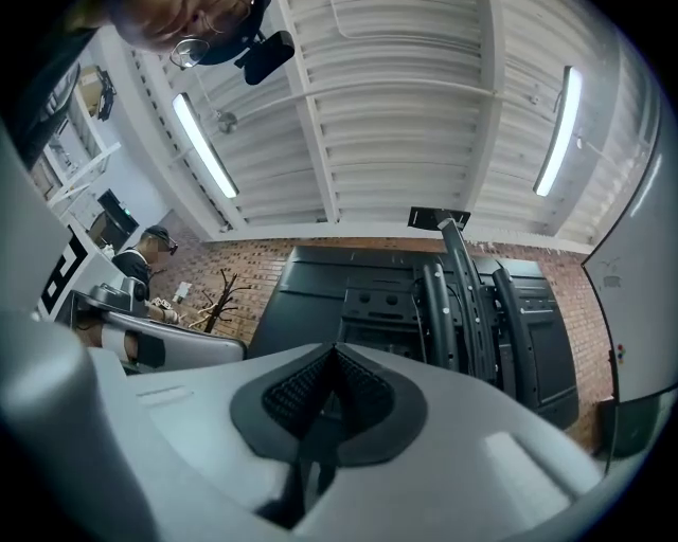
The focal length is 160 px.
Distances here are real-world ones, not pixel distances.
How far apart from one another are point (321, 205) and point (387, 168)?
0.876 meters

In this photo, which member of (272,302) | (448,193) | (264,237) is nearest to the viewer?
(272,302)

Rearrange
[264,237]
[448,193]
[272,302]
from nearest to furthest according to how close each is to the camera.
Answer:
[272,302] < [448,193] < [264,237]

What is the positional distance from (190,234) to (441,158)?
3.910m

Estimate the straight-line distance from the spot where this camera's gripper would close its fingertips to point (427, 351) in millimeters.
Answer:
335

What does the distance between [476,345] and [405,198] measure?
68.35 inches

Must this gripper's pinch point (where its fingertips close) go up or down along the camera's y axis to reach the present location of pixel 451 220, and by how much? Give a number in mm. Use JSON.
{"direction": "up", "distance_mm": 229}

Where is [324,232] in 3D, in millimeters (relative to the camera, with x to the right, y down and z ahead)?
(-155, -412, 1791)

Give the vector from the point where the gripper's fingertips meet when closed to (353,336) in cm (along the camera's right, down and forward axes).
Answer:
(4.7, 13.0, 30.9)

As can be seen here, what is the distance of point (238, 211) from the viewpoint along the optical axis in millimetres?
2141

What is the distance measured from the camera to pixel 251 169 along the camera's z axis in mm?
1588

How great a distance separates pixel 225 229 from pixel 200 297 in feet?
3.950

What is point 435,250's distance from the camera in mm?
1369

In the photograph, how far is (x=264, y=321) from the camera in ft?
1.604

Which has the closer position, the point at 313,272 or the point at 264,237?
the point at 313,272

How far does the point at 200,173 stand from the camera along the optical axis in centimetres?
154.8

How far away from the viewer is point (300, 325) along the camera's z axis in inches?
18.06

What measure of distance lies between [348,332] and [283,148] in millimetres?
1792

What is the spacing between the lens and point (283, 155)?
1.429m

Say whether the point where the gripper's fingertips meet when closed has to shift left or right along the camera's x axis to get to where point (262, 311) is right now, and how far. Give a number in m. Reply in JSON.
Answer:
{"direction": "left", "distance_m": 0.644}

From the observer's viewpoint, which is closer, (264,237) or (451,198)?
(451,198)

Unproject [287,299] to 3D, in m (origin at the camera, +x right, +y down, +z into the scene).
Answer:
(-0.172, 0.103, 0.528)

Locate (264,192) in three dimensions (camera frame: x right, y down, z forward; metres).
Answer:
(-0.940, -0.975, 1.830)

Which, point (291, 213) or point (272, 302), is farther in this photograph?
point (291, 213)

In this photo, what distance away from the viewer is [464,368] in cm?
26.6

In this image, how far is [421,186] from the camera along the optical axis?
149.9 cm

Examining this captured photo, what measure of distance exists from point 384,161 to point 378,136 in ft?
0.821
